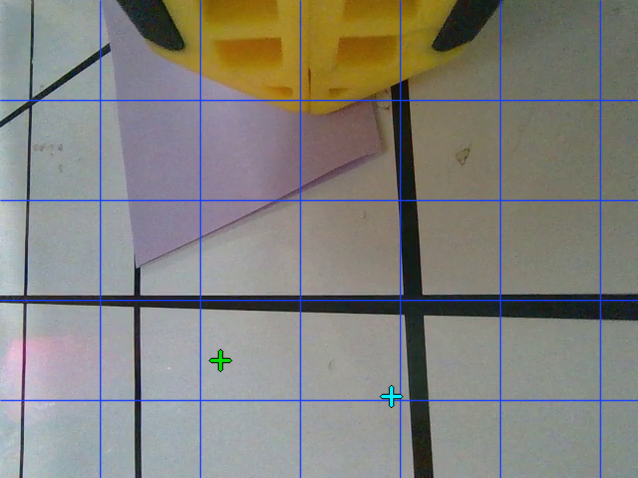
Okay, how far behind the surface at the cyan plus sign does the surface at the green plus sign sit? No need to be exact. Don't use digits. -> three centimetres
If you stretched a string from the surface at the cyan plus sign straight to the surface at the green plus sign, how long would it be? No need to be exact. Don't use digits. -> five centimetres
